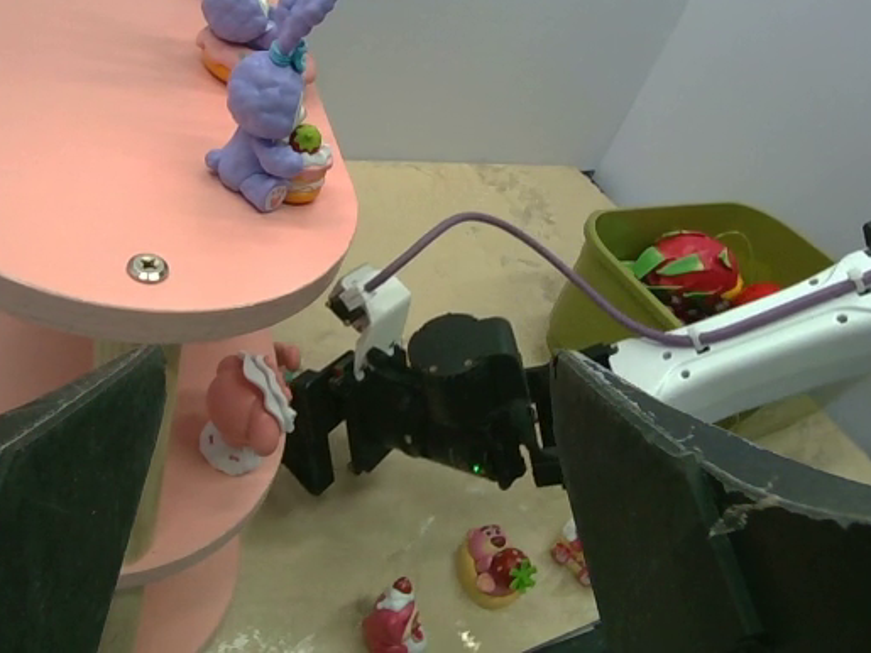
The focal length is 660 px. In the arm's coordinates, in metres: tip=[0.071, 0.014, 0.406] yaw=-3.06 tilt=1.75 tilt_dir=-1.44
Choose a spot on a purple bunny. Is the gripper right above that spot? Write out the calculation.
Purple bunny: pixel (257, 163)
Going straight down, the gripper lands at: (310, 483)
Gap right in the image ≈ -0.035 m
Gap up in the image ≈ 0.122 m
Image right, in the arm's axes = (cos(yaw), sin(yaw)) = (cos(-3.06), sin(-3.06)) = (-0.997, -0.082)
Image up, in the arm's axes = (-sin(yaw), cos(yaw)) = (0.082, -0.997)
Move = gap right * image right + gap up * image up = -0.035 * (-0.997, -0.082) + 0.122 * (0.082, -0.997) = (0.045, -0.119) m
New position = tip + move = (0.071, 0.014) + (0.045, -0.119) = (0.116, -0.105) m
Length of the move = sqrt(0.045^2 + (-0.119)^2) = 0.127 m
Lined up (within 0.02 m)? 0.127 >= 0.02, so no
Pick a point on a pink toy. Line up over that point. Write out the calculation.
Pink toy: pixel (389, 628)
Going straight down, the gripper lands at: (310, 483)
Gap right in the image ≈ 0.113 m
Gap up in the image ≈ 0.101 m (measured in the arm's xy plane; from this camera angle, the point appears below the landing spot)
Image right, in the arm's axes = (cos(yaw), sin(yaw)) = (cos(-3.06), sin(-3.06)) = (-0.997, -0.082)
Image up, in the arm's axes = (-sin(yaw), cos(yaw)) = (0.082, -0.997)
Move = gap right * image right + gap up * image up = 0.113 * (-0.997, -0.082) + 0.101 * (0.082, -0.997) = (-0.104, -0.110) m
New position = tip + move = (0.071, 0.014) + (-0.104, -0.110) = (-0.033, -0.096) m
Length of the move = sqrt((-0.104)^2 + (-0.110)^2) = 0.151 m
Lined up to begin with (within 0.02 m)? 0.151 >= 0.02, so no
